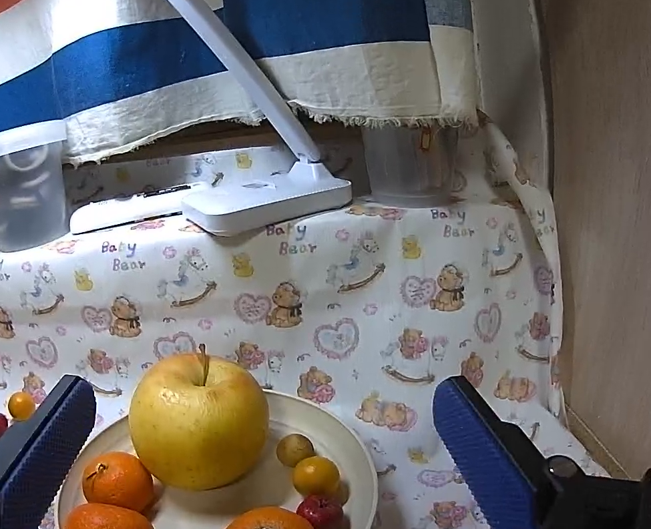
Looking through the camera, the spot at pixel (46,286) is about 283 mm away.
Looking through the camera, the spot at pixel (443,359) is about 310 mm away.
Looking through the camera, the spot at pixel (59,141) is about 297 mm away.
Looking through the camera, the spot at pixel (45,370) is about 304 mm away.
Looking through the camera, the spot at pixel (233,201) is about 297 mm away.
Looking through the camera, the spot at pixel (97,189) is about 380 mm away.
